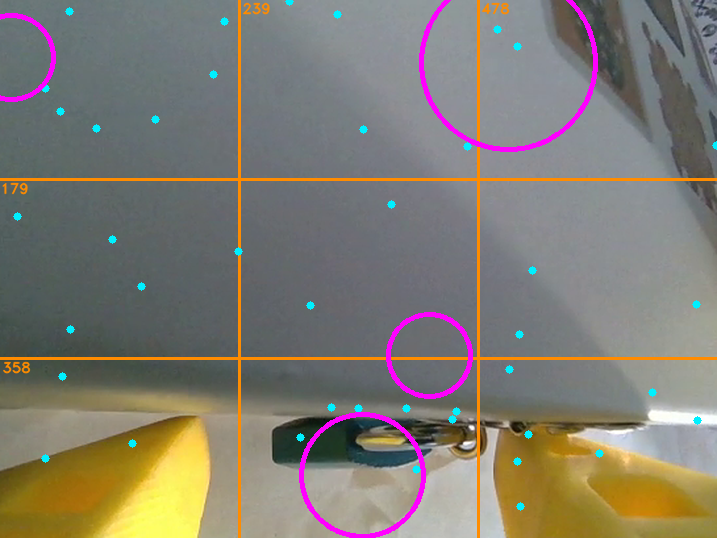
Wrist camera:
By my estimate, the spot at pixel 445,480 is 15.9 centimeters from the camera.
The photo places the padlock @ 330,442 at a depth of 7.9 centimeters.
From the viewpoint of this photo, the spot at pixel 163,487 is 7.4 centimeters away.
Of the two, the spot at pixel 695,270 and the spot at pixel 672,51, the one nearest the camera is the spot at pixel 695,270.
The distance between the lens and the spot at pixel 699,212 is 10.5 centimeters.
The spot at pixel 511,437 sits 8.8 centimeters from the camera.
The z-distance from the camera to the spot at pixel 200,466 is 9.1 centimeters.
